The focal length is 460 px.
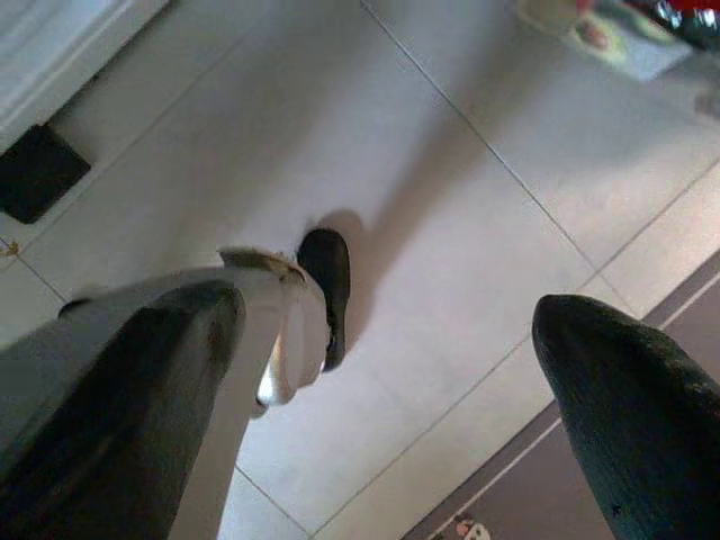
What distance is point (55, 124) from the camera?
590 mm

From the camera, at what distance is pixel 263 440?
66.3cm

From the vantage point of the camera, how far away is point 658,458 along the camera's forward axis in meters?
0.063

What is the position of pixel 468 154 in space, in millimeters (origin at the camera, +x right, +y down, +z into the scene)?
(150, -153, 623)

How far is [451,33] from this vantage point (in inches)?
23.64

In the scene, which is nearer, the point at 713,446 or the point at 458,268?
the point at 713,446

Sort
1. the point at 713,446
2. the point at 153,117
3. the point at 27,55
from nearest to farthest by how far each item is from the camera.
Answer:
1. the point at 713,446
2. the point at 27,55
3. the point at 153,117

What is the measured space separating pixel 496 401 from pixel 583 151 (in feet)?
1.229

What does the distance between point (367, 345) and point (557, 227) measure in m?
0.317

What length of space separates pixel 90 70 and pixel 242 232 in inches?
10.89

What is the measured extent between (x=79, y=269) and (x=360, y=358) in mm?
414

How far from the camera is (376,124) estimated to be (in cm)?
61.6

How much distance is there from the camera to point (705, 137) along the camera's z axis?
2.045ft

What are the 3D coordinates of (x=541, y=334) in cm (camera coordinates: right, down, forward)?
(4.0, 1.5, 9.9)

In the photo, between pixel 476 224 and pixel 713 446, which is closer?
pixel 713 446

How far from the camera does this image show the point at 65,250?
2.051ft

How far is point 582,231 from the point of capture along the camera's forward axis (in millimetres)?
637

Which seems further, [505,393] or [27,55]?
[505,393]

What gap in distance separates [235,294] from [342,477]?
0.647 m

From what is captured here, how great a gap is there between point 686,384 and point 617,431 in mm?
14

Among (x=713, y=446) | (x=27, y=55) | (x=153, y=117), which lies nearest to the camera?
(x=713, y=446)

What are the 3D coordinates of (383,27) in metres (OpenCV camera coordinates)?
(0.031, -0.316, 0.598)

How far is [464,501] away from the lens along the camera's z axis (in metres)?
0.676
